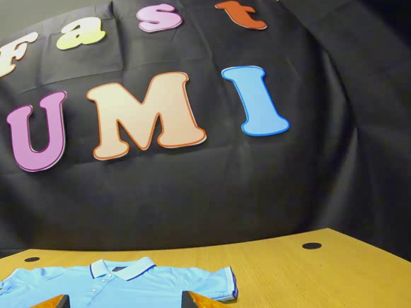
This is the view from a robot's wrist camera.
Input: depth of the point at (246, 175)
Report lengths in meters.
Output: 0.713 meters
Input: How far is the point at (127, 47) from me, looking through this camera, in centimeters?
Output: 80.4 centimeters
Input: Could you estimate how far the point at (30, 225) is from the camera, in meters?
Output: 0.595 meters
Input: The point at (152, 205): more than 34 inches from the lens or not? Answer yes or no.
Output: No
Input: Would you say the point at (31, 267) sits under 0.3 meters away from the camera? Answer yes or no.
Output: No
